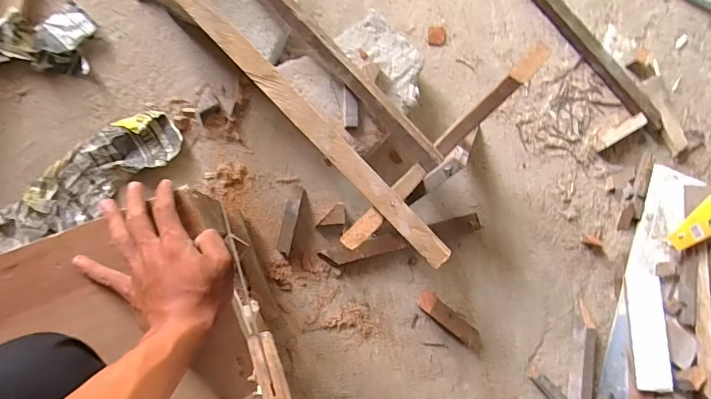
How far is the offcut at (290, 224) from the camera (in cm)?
64.6
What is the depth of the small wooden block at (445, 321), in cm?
67.4
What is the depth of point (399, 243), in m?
0.66
